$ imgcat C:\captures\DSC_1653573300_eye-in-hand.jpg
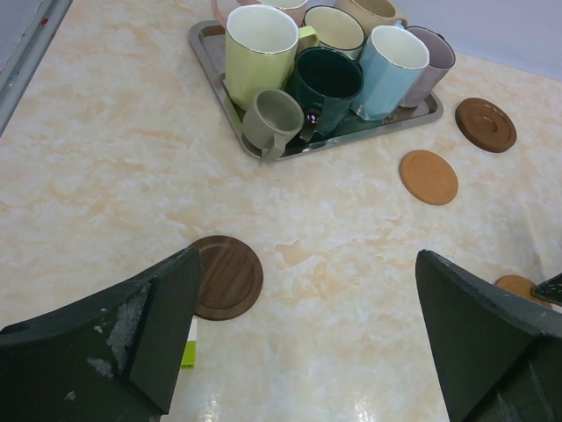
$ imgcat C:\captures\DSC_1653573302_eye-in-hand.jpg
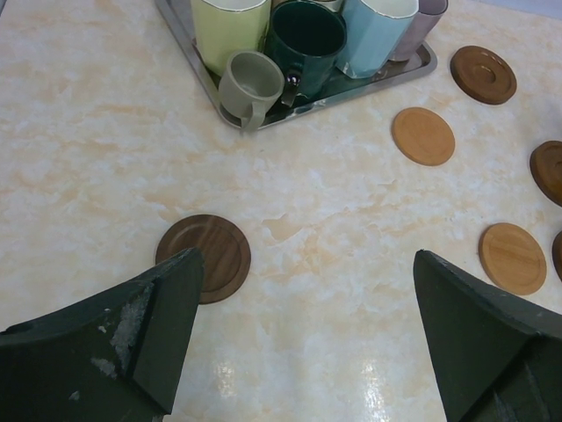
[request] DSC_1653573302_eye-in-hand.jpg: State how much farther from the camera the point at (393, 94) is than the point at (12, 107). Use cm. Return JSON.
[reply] {"estimate_cm": 11.0}
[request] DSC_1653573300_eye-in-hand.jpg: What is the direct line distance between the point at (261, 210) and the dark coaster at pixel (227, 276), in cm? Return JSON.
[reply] {"estimate_cm": 9.1}
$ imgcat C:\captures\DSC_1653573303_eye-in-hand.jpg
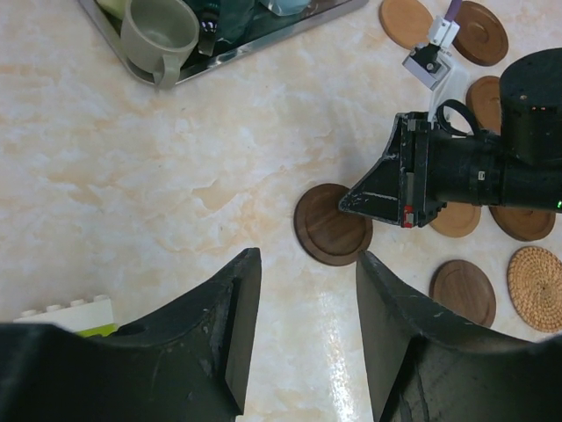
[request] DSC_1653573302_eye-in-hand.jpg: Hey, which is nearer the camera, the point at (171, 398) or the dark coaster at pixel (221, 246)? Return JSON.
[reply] {"estimate": "point at (171, 398)"}
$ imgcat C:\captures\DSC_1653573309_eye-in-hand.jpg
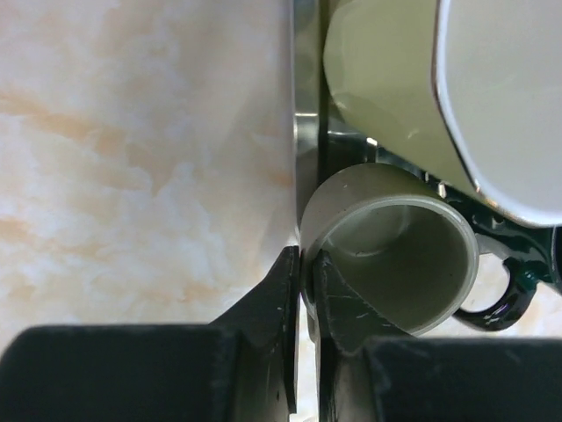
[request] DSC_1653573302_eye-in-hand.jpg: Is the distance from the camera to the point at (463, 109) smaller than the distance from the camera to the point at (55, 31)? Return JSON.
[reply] {"estimate": false}
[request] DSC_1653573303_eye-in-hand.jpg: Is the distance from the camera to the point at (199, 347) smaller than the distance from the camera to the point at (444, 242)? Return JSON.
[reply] {"estimate": true}
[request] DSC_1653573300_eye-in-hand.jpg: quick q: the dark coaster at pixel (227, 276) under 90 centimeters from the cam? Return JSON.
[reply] {"estimate": true}
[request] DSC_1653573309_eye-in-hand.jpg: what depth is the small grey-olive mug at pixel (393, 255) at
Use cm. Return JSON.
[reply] {"estimate_cm": 17.9}
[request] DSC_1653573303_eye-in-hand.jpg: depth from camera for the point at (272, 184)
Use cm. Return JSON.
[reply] {"estimate_cm": 40.1}
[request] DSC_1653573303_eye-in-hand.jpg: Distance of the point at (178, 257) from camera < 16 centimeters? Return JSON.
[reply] {"estimate": false}
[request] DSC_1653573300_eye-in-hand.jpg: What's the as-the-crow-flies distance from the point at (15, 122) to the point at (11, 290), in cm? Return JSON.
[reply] {"estimate_cm": 19.4}
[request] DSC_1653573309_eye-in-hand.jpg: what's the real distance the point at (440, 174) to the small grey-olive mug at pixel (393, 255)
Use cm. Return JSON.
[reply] {"estimate_cm": 9.3}
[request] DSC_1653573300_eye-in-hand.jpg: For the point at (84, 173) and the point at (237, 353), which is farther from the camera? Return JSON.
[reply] {"estimate": "point at (84, 173)"}
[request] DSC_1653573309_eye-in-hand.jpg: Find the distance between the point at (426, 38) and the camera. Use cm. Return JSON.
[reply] {"estimate_cm": 7.3}
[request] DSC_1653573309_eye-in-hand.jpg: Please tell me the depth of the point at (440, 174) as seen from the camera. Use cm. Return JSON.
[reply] {"estimate_cm": 9.3}
